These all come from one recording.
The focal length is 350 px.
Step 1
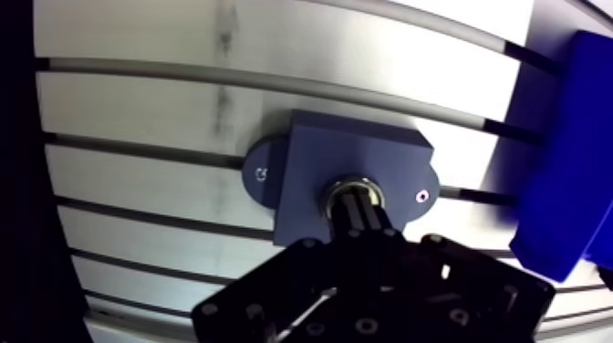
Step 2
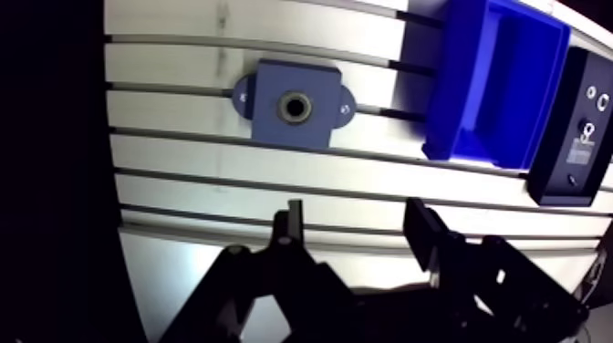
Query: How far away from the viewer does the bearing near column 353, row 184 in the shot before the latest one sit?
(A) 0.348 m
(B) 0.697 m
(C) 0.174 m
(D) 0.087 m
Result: C
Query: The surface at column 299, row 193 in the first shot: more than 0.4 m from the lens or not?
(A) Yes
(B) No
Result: B
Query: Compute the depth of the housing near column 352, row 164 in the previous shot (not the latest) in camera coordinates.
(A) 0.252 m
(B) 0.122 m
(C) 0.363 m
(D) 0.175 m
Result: D
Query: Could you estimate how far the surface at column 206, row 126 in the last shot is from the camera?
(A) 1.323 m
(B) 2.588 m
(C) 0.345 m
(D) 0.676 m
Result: C
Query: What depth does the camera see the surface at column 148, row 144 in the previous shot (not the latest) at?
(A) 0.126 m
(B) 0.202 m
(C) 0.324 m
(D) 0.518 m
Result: B
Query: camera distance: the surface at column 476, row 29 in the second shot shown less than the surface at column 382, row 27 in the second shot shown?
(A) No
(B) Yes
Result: B
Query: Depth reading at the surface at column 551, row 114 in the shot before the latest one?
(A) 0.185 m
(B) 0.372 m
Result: A
